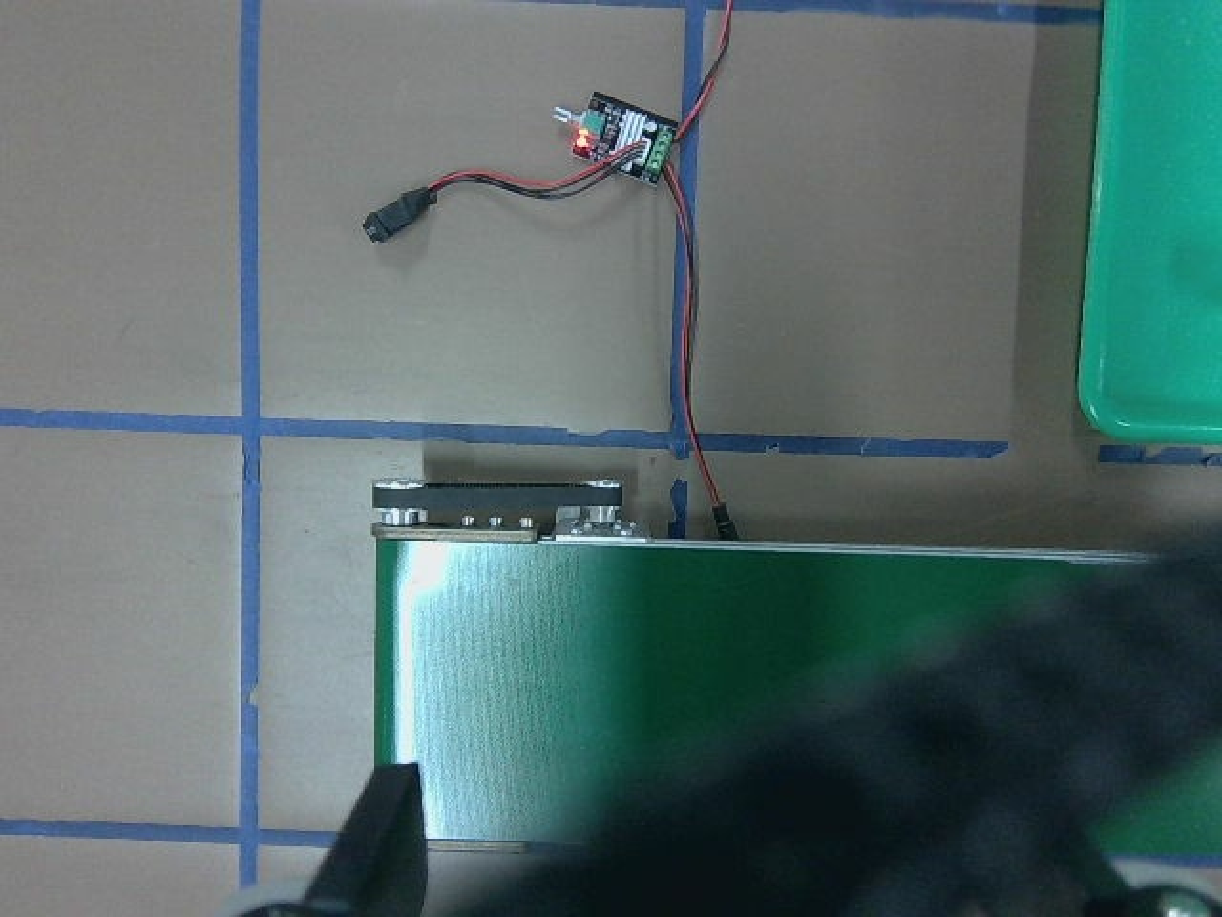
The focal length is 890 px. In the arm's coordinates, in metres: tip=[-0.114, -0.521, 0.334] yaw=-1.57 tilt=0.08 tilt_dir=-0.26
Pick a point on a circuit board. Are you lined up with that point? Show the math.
Circuit board: at (613, 125)
Spot straight below the gripper: (636, 559)
Error right in the image ≈ -0.007 m
Error up in the image ≈ 0.226 m
Image right, in the arm's axes = (cos(yaw), sin(yaw)) = (cos(-1.57), sin(-1.57)) = (0.001, -1.000)
Image up, in the arm's axes = (-sin(yaw), cos(yaw)) = (1.000, 0.001)
Move = error right · image right + error up · image up = -0.007 · (0.001, -1.000) + 0.226 · (1.000, 0.001) = (0.226, 0.007) m
Goal = tip + move = (-0.114, -0.521) + (0.226, 0.007) = (0.112, -0.514) m
Length of the move = √(0.226² + 0.007²) = 0.226 m
Lined up (within 0.02 m)? 0.226 ≥ 0.02, so no
